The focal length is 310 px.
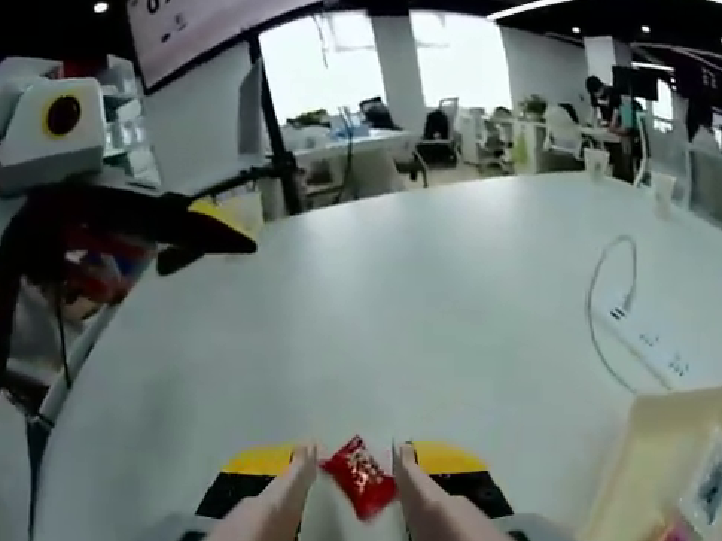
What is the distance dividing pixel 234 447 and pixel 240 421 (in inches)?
0.93

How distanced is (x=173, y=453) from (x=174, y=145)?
432.3cm

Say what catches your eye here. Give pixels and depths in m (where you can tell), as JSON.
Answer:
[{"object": "container", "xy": [669, 428]}, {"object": "red candy", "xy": [361, 476], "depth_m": 0.146}]

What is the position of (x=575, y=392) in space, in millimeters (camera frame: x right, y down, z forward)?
(151, 82, 171)

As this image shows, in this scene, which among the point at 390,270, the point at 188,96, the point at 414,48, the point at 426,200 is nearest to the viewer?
the point at 390,270

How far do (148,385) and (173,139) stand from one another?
167.45 inches

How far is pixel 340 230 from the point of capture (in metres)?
0.50

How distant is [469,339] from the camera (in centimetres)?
24.0

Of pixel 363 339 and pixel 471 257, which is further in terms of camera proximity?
pixel 471 257

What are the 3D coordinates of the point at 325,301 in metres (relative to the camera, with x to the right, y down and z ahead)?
(-0.037, 0.032, 0.322)

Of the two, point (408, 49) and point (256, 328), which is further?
point (408, 49)

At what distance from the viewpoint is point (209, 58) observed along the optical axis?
570mm

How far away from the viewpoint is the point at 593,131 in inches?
95.11

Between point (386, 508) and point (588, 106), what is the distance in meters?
6.74

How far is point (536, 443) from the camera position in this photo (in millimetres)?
148

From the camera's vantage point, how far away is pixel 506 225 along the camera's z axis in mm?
426

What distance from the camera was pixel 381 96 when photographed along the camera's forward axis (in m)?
4.24

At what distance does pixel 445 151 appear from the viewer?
2140mm
